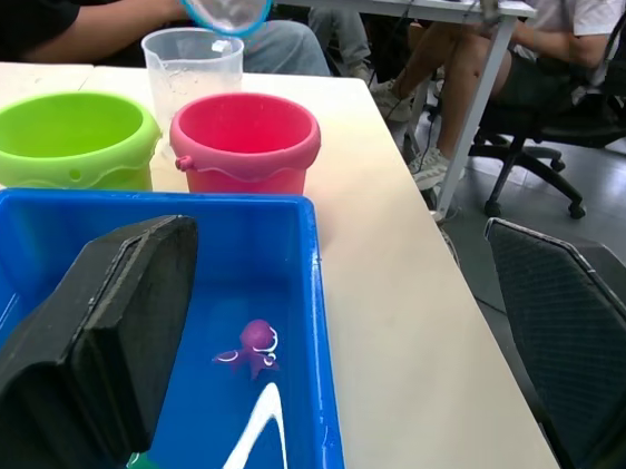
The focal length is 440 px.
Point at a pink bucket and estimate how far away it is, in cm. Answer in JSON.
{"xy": [238, 142], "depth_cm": 37.4}
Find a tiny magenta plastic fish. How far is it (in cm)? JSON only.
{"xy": [258, 338], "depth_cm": 24.9}
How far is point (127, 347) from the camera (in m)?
0.061
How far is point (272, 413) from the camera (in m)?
0.229
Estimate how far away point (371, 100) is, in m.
0.601
